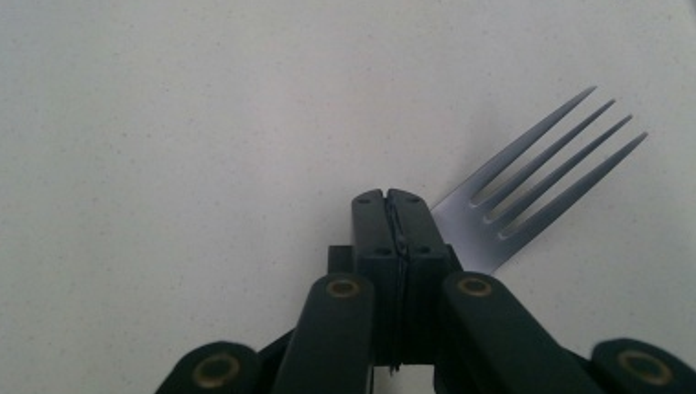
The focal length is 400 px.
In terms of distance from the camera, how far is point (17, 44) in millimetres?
149

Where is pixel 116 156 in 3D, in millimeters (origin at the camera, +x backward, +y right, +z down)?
(-141, -82, -14)

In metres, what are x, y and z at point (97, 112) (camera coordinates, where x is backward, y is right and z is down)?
(-0.144, -0.090, -0.030)

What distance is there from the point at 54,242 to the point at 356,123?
0.110 m

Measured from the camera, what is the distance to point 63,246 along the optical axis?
5.29 inches

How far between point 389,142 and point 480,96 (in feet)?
0.120

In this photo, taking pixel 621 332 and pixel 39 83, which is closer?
pixel 621 332

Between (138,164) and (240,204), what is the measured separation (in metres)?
0.040

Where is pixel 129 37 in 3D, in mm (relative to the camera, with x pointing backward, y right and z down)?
(-149, -82, -60)

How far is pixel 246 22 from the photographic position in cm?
15.0

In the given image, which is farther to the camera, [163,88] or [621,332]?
[163,88]

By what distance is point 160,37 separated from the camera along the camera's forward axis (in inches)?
5.88

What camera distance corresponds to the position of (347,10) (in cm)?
15.1

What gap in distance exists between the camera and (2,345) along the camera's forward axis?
0.420 ft

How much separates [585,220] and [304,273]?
0.089m

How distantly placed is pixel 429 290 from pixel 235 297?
0.216 ft

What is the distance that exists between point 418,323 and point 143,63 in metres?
0.135

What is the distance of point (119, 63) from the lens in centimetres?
14.7

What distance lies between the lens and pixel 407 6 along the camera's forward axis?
0.498 feet

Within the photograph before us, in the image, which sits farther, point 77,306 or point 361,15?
point 361,15

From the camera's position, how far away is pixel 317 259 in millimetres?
119
